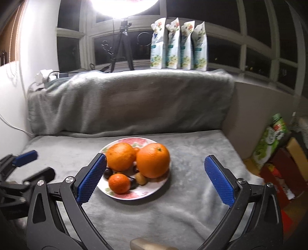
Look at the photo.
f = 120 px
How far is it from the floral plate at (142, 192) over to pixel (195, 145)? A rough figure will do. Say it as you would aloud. Twenty centimetres
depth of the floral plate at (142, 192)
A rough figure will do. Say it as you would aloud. Nineteen centimetres
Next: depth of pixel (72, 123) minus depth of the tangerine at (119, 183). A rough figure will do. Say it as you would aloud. Eighteen centimetres
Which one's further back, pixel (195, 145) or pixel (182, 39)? Pixel (182, 39)
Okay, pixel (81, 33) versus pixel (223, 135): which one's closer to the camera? Pixel (223, 135)
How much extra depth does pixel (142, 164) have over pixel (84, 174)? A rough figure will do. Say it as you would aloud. Thirteen centimetres
